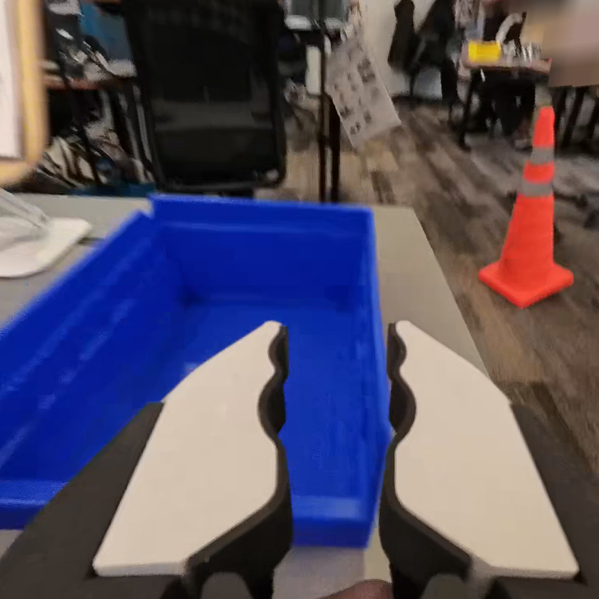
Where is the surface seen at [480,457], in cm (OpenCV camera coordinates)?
(3.5, 3.0, 7.3)

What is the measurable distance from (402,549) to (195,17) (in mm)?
1619

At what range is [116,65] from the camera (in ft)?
5.42

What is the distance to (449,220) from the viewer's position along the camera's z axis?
102.79 inches

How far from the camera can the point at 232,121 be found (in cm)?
164.8

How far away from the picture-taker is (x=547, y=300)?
179.0 cm

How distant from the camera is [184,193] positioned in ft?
5.90

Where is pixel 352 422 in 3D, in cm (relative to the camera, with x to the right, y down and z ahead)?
(4.3, 9.6, 31.2)

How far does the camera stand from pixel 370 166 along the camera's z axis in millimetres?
3611

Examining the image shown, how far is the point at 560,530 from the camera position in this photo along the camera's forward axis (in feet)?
0.19

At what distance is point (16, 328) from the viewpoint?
0.26m

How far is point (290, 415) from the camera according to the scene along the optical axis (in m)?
0.32

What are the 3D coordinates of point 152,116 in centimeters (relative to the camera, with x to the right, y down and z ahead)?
(-46.7, -58.8, 157.9)
